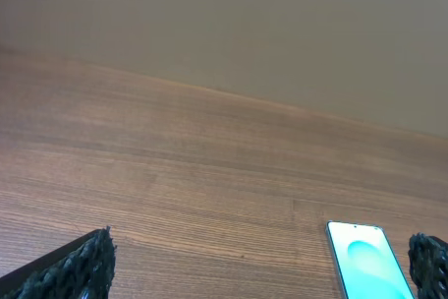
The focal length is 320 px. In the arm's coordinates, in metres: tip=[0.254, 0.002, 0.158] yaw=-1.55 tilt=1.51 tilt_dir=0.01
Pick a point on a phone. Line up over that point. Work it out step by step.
Phone: at (374, 286)
Where the gripper would land: below the picture
Error right in the picture ≈ 0.139 m
Error up in the picture ≈ 0.124 m
Picture right, in the arm's axes = (cos(yaw), sin(yaw)) = (cos(-1.55), sin(-1.55)) = (0.021, -1.000)
Picture up, in the arm's axes = (-sin(yaw), cos(yaw)) = (1.000, 0.021)
Move = error right * picture right + error up * picture up = 0.139 * (0.021, -1.000) + 0.124 * (1.000, 0.021) = (0.127, -0.136) m
Goal = tip + move = (0.254, 0.002) + (0.127, -0.136) = (0.381, -0.134) m
Length of the move = sqrt(0.127^2 + (-0.136)^2) = 0.186 m
Lined up already (within 0.02 m)? 0.186 >= 0.02, so no
